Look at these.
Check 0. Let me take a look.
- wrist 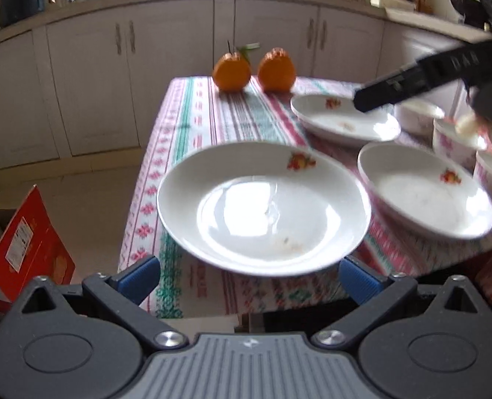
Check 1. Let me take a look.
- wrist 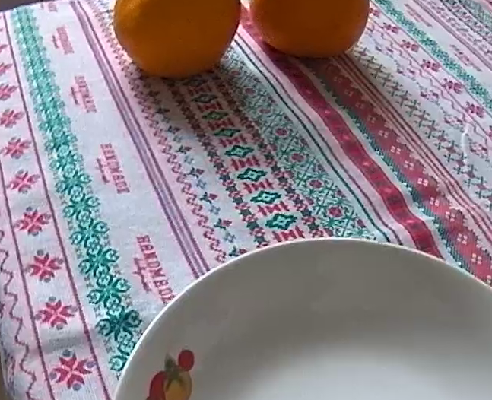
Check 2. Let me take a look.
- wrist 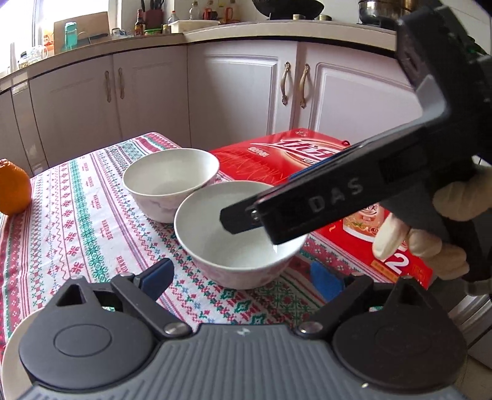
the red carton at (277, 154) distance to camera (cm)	42.8
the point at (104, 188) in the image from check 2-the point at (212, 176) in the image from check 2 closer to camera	point at (212, 176) in the image from check 2
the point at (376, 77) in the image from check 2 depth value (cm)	45.3
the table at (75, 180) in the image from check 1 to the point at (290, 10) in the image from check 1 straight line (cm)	18.0
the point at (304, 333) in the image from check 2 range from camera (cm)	5.4
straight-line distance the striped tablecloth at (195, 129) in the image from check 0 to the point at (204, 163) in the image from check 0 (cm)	13.7
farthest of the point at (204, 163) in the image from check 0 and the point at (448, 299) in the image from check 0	point at (204, 163) in the image from check 0
